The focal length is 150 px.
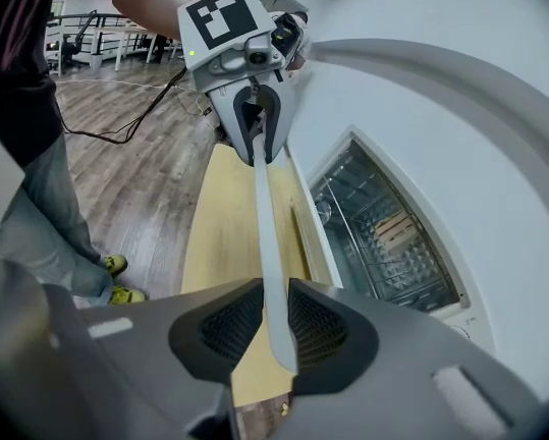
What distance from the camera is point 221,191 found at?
0.350 meters

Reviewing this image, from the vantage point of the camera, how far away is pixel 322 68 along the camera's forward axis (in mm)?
1130

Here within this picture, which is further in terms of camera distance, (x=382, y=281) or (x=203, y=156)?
(x=203, y=156)

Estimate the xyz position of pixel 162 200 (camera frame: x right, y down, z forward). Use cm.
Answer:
(-81.4, -13.2, 97.5)

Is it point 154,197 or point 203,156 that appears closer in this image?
point 154,197

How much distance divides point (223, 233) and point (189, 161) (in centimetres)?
134.3

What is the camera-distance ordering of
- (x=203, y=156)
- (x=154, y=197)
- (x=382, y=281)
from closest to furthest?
1. (x=382, y=281)
2. (x=154, y=197)
3. (x=203, y=156)

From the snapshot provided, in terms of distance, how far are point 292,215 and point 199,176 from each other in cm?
117.6

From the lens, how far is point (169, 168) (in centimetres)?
113.0

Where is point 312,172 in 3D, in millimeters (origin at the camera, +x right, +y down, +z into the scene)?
(93, -116, 361)

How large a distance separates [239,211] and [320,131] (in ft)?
3.249

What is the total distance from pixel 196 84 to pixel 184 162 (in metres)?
1.406

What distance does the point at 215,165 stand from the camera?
38.8 cm

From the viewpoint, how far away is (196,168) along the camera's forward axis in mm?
1289

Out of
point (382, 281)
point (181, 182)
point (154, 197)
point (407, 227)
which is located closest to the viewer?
point (407, 227)

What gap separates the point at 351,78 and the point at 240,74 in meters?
1.211

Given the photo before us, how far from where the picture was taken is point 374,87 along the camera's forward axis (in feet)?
1.984

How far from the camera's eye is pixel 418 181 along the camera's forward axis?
16.52 inches

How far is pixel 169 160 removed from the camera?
1166 millimetres

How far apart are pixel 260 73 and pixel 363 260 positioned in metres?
0.517

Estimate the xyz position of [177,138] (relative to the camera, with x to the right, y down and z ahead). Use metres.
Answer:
(-1.032, -0.847, 1.344)

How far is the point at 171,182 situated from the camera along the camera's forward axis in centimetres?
108.0

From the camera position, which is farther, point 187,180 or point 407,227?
point 187,180
